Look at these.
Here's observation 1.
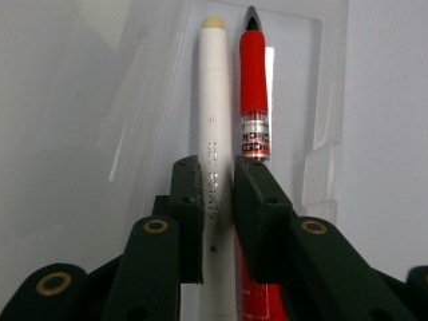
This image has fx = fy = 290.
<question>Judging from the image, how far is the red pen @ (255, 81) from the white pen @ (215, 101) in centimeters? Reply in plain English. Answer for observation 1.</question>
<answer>Straight-line distance, the red pen @ (255, 81) to the white pen @ (215, 101): 3.1 cm.</answer>
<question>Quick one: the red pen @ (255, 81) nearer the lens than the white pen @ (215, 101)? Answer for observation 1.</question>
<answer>nope</answer>
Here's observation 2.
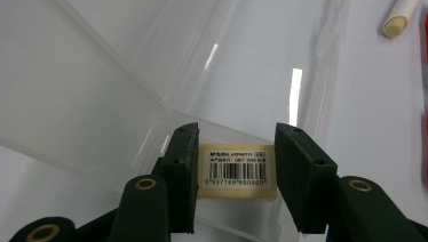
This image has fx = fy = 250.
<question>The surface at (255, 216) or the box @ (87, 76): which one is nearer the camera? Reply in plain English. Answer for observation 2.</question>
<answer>Comparing the surface at (255, 216) with the box @ (87, 76), the nearer to the camera is the box @ (87, 76).</answer>
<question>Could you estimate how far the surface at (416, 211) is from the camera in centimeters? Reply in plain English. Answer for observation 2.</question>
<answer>Along the camera's viewing axis, the surface at (416, 211) is 12.1 cm out.</answer>
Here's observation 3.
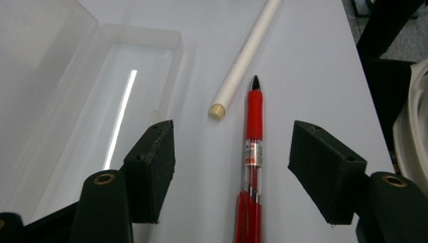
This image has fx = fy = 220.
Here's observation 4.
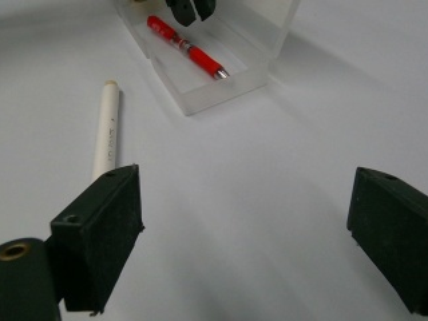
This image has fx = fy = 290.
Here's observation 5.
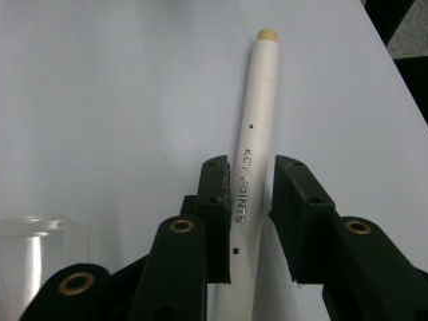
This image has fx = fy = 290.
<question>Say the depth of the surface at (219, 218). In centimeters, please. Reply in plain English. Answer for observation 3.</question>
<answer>The surface at (219, 218) appears at a camera distance of 14.1 cm.</answer>
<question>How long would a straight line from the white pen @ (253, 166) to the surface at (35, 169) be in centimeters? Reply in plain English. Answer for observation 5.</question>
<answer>The actual distance between the white pen @ (253, 166) and the surface at (35, 169) is close to 8.7 cm.</answer>
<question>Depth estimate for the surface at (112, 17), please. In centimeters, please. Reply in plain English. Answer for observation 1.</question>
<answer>The surface at (112, 17) sits 13.9 cm from the camera.</answer>
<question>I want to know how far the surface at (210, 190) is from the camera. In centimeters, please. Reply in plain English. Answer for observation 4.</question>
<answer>From the lens, the surface at (210, 190) is about 16.4 cm away.</answer>
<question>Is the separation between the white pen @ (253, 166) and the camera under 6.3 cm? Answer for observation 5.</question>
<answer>nope</answer>
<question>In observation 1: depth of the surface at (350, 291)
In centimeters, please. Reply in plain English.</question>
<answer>The estimated depth of the surface at (350, 291) from the camera is 5.1 cm.</answer>
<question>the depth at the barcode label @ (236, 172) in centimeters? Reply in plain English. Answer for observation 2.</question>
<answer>The scene depth at the barcode label @ (236, 172) is 8.7 cm.</answer>
